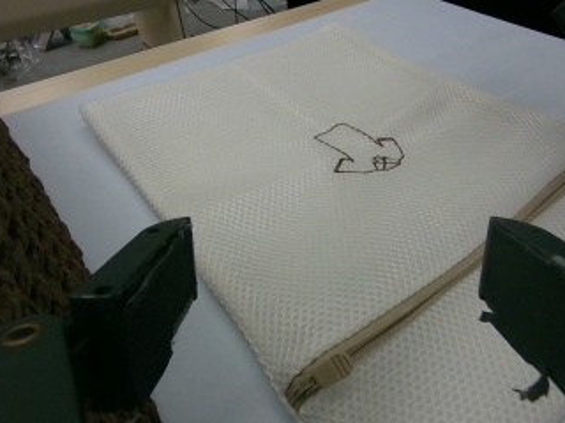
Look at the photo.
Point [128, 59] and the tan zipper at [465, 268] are 16.2 inches apart.
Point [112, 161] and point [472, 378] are 11.2 inches apart.
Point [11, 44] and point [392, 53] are 86.4 inches apart.
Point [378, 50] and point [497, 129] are 6.5 inches apart.
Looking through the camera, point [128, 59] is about 17.3 inches away.
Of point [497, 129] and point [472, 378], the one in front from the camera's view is point [472, 378].
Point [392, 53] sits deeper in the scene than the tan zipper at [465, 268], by 7.5 inches.
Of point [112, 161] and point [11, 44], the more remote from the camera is point [11, 44].
